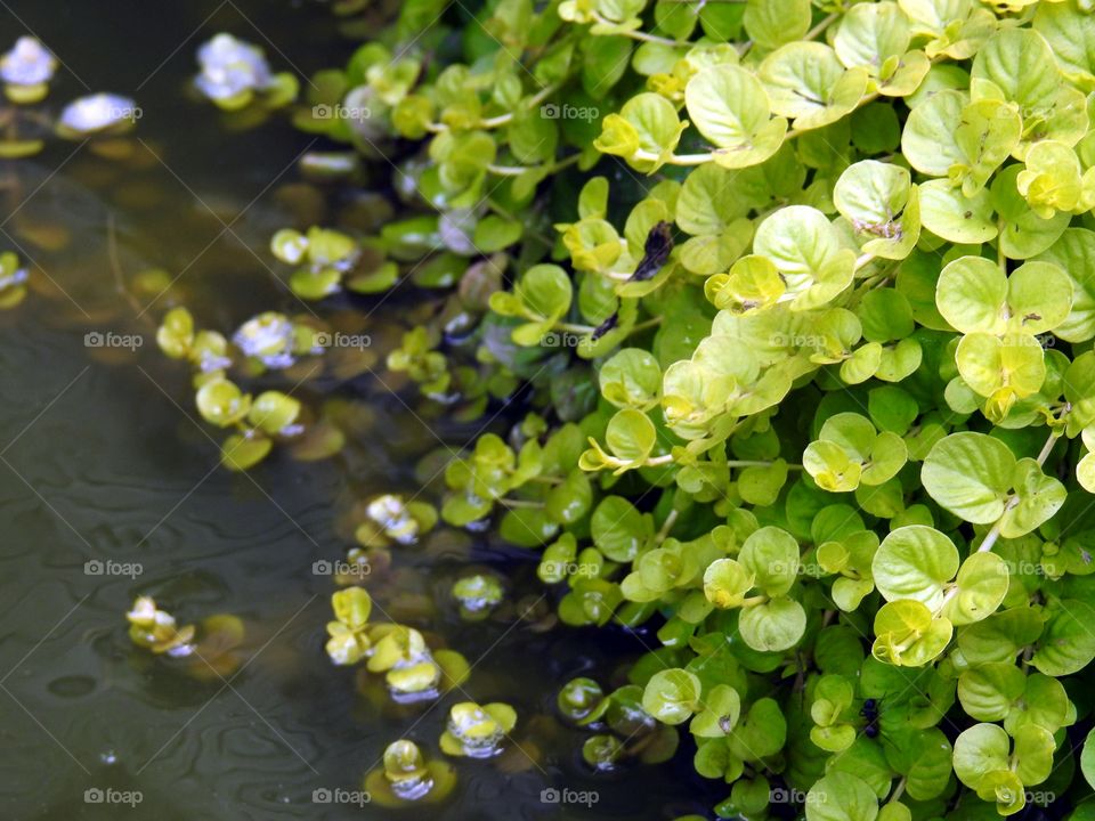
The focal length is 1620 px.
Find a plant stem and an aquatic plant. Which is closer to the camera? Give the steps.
Plant stem: pixel (1015, 498), depth ≈ 28.9 cm
Aquatic plant: pixel (390, 650), depth ≈ 36.5 cm
Depths: 28.9 < 36.5
Closer: plant stem
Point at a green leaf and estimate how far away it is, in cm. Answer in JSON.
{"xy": [733, 115], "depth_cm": 31.4}
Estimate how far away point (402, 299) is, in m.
0.439
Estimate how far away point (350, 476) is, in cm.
40.1
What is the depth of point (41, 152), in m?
0.459
